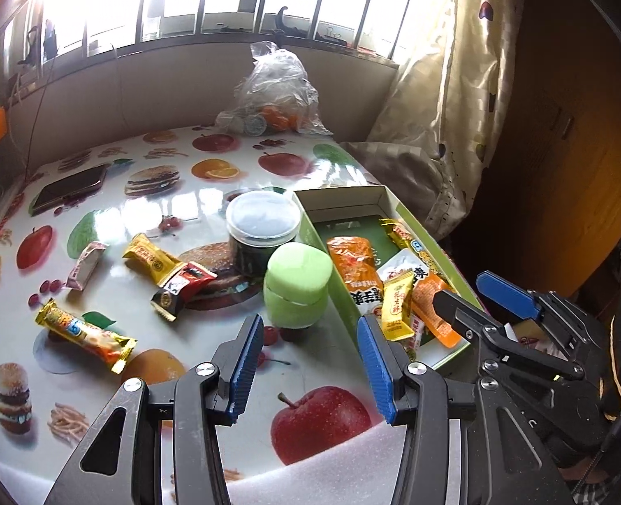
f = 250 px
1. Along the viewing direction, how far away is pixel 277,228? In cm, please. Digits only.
21.8
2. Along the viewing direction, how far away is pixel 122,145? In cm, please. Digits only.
39.1
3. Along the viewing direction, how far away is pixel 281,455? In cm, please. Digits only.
14.6
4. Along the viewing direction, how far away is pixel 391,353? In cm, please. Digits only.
8.7
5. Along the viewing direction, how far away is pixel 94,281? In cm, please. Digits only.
19.9
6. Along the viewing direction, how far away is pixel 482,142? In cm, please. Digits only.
51.5
